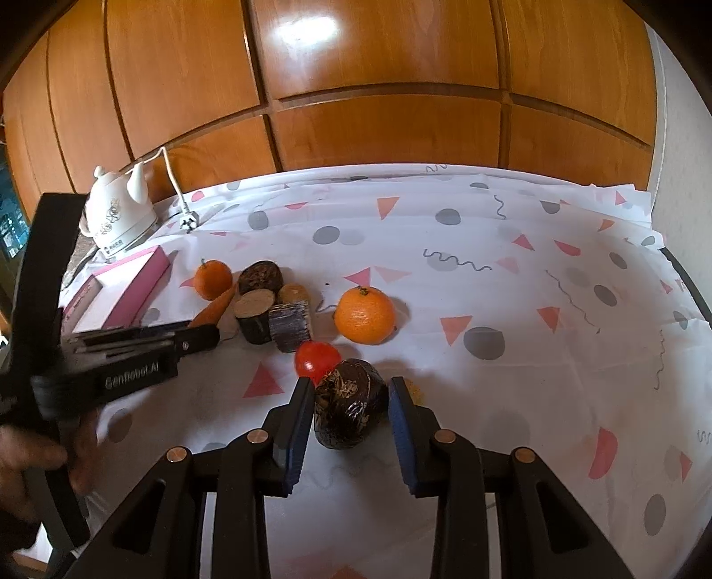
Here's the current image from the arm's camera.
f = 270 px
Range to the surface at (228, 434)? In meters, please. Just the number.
0.141
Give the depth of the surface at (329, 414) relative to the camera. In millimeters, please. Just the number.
113
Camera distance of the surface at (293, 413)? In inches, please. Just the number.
3.5
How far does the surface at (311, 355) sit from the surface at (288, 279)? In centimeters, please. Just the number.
11.1
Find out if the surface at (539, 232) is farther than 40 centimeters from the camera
No
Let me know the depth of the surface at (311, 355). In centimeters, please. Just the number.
15.6
